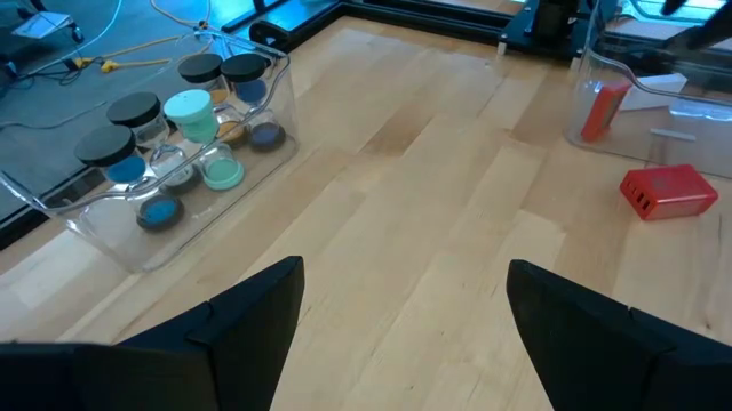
What's the range from the camera to the red plug block at (x=667, y=192)?

0.332 metres

which way to nudge the arm for the red plug block at (x=667, y=192), left or right

right

